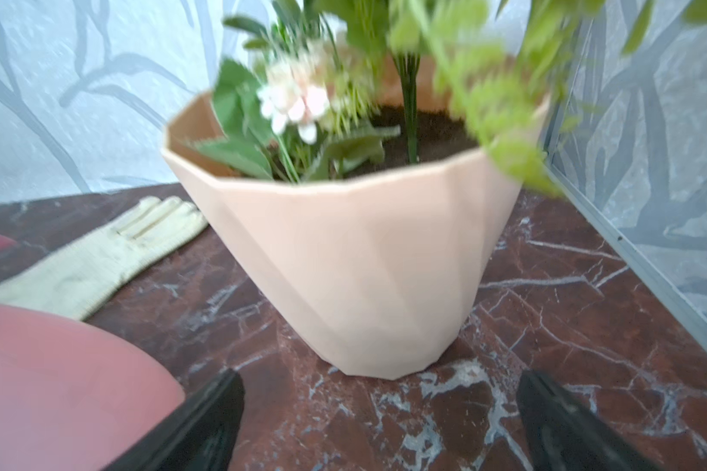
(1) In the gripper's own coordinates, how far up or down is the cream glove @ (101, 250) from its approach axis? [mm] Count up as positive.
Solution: -113
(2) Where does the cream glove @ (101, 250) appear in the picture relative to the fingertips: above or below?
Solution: above
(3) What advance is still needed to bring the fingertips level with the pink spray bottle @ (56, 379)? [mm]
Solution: 33
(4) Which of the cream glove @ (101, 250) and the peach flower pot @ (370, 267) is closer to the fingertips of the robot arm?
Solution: peach flower pot
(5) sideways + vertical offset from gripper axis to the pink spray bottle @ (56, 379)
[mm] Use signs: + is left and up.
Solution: [165, -48]
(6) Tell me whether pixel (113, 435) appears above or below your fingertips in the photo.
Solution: below
